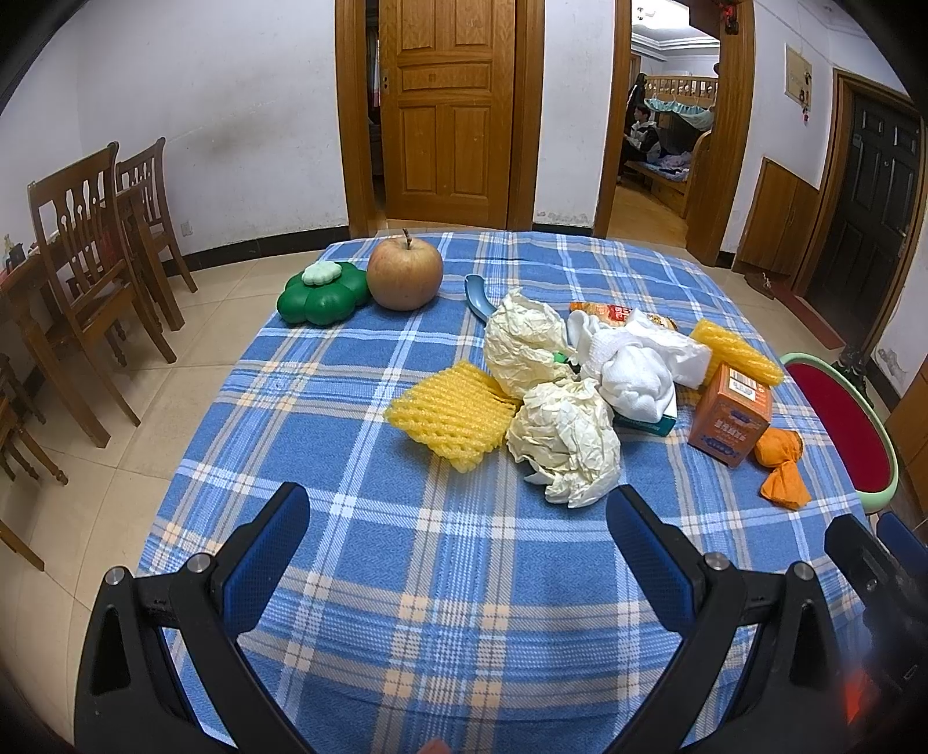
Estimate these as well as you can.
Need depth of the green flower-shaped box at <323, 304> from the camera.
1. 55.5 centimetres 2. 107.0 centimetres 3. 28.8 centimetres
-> 3
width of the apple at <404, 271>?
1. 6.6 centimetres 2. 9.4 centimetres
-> 1
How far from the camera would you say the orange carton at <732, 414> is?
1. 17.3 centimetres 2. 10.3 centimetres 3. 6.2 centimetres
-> 1
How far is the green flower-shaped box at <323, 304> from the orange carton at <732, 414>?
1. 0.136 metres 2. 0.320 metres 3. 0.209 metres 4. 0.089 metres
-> 2
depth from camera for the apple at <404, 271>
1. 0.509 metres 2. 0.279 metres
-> 2
